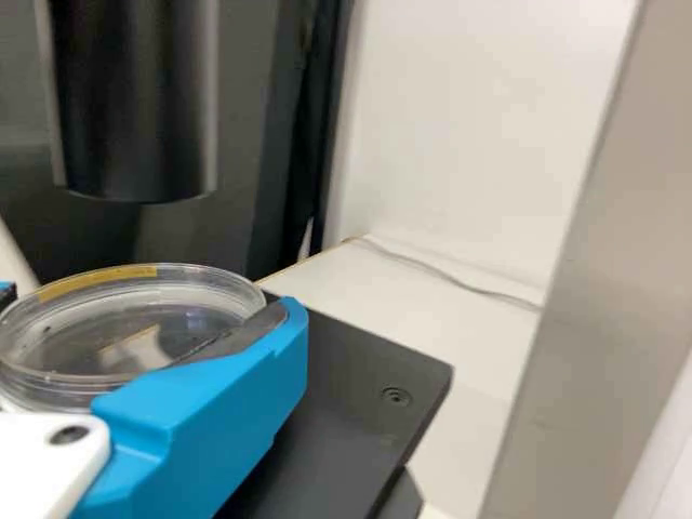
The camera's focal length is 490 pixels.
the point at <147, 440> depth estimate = 2.6 inches
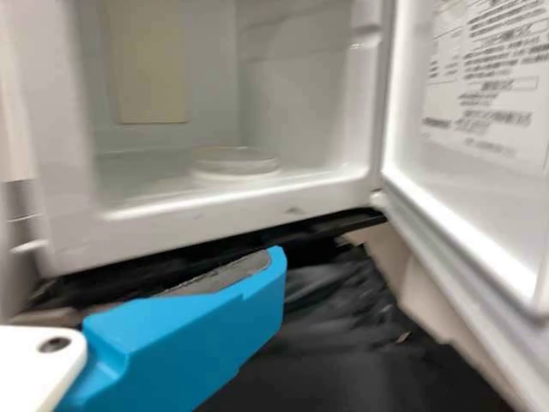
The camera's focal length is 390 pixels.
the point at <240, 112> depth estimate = 18.8 inches
